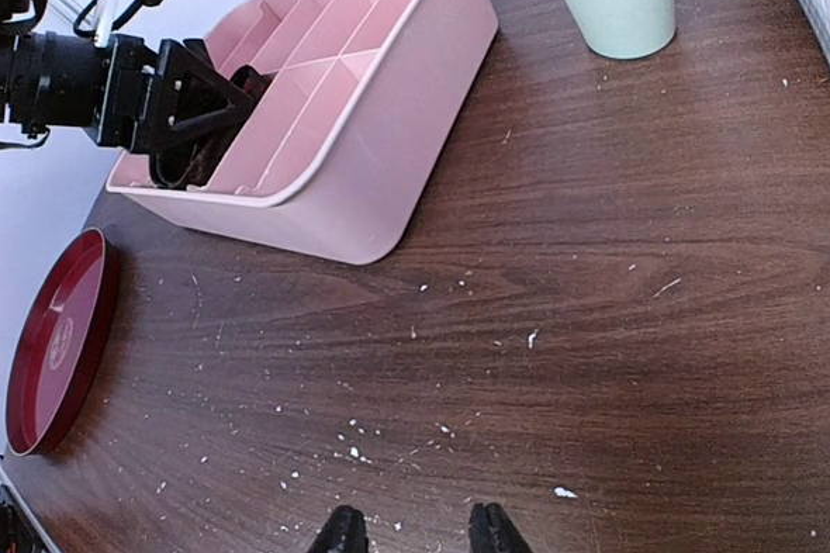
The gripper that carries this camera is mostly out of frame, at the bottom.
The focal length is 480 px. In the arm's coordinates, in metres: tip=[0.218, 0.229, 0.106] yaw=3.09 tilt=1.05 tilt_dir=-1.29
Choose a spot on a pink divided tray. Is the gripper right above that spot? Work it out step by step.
Pink divided tray: pixel (348, 180)
Where the gripper would land: (541, 522)
Gap right in the picture ≈ -0.053 m
Gap up in the picture ≈ 0.147 m
Picture right, in the arm's axes = (cos(yaw), sin(yaw)) = (cos(3.09), sin(3.09)) = (-0.999, 0.052)
Picture up, in the arm's axes = (-sin(yaw), cos(yaw)) = (-0.052, -0.999)
Move = gap right × picture right + gap up × picture up = -0.053 × (-0.999, 0.052) + 0.147 × (-0.052, -0.999) = (0.045, -0.150) m
Target = tip + move = (0.218, 0.229) + (0.045, -0.150) = (0.263, 0.079) m
Distance to move = √(0.045² + (-0.150)²) = 0.157 m
Lined up (within 0.02 m)? 0.157 ≥ 0.02, so no
